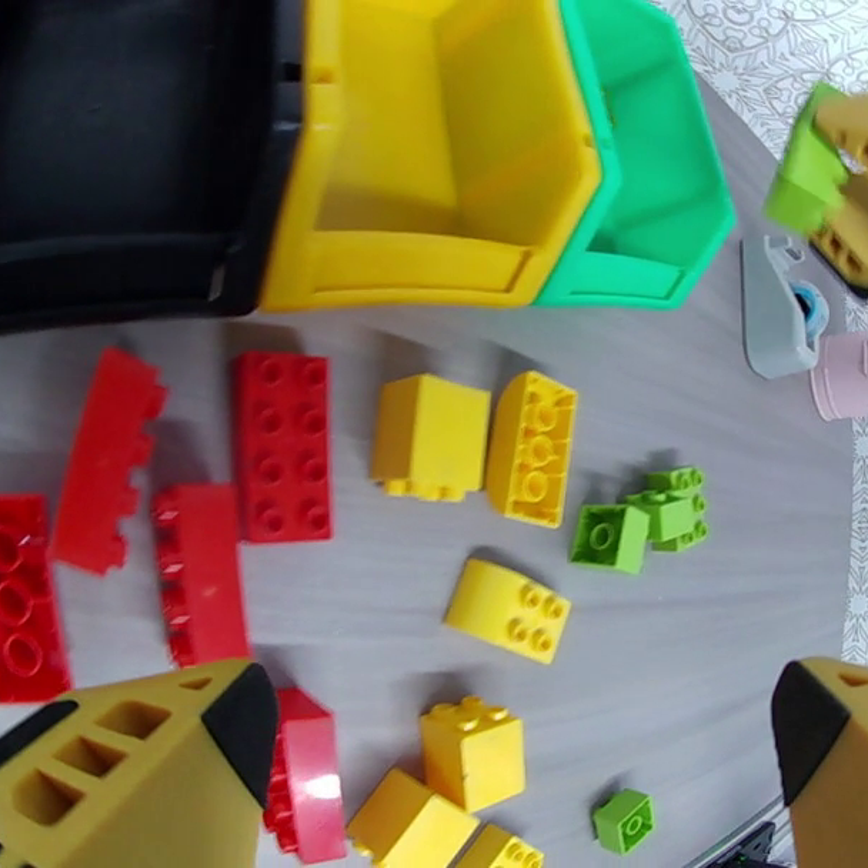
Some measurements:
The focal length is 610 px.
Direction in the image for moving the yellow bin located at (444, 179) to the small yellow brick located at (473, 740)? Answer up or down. down
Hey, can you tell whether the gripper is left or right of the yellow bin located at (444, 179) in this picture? right
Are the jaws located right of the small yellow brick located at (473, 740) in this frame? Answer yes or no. Yes.
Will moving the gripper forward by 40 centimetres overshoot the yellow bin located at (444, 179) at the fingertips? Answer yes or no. Yes.
